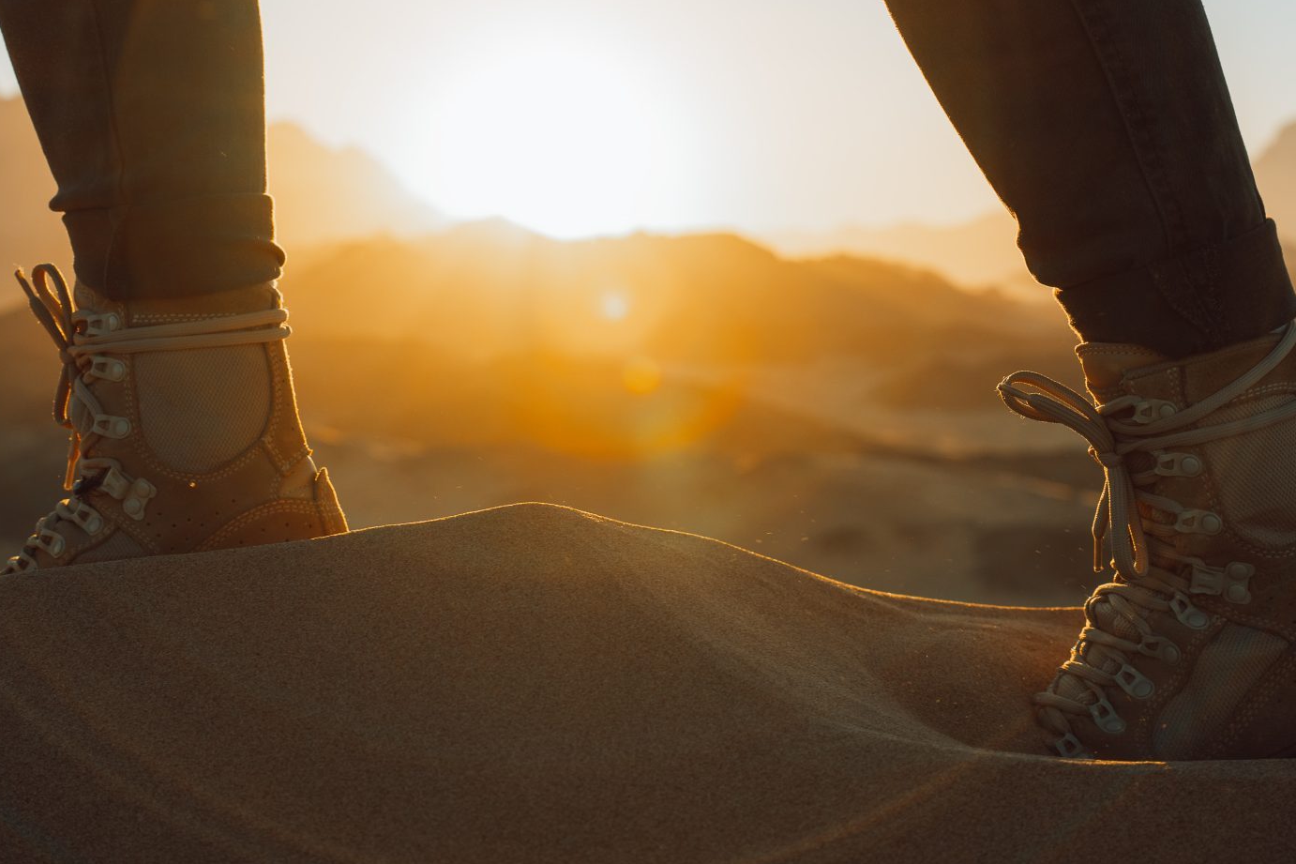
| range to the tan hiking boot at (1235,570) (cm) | 104.0 |
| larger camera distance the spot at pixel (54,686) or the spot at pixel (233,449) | spot at pixel (233,449) |
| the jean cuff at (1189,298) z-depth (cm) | 99.6 |
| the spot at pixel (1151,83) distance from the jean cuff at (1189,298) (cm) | 13.9 |
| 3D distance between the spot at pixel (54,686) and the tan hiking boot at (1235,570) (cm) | 75.1 |
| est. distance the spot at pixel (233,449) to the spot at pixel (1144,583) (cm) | 65.3 |
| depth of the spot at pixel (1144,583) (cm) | 107.3 |
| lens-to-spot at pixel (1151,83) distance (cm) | 98.2 |
